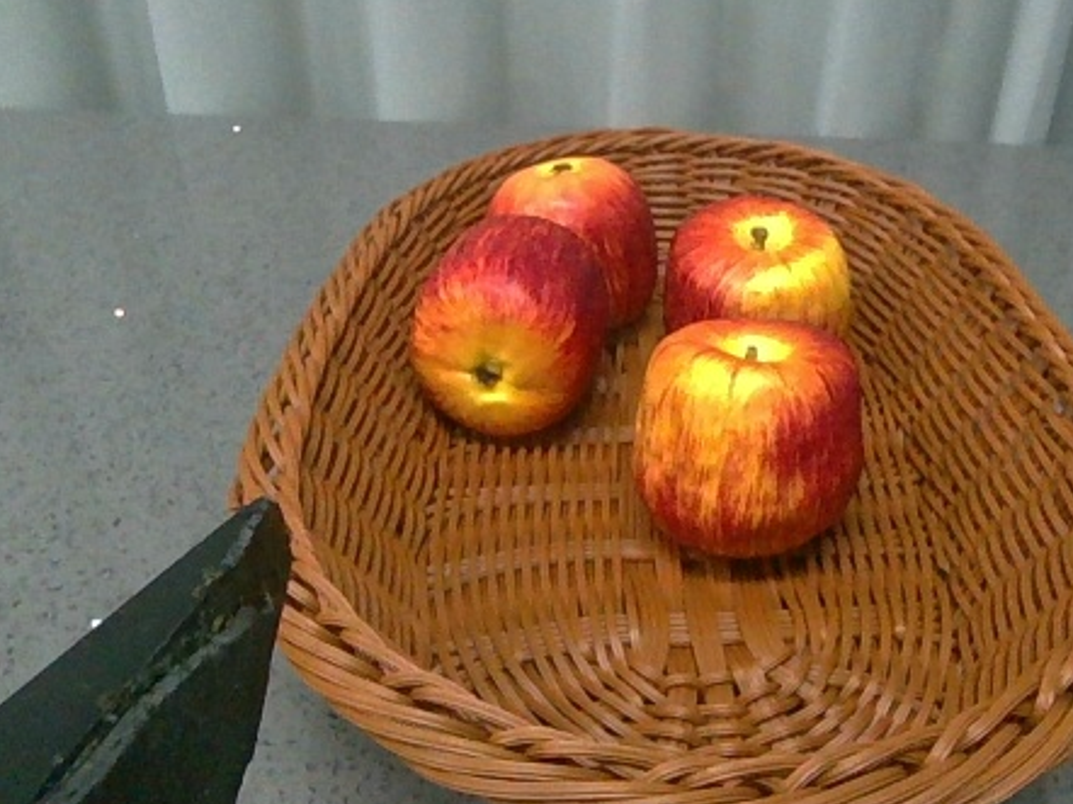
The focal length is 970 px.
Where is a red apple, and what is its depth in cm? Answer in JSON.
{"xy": [583, 193], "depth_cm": 36.8}
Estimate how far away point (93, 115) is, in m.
0.677
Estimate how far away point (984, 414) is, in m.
0.309
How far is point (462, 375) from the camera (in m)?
0.320
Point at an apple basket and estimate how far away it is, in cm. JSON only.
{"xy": [671, 710], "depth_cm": 24.6}
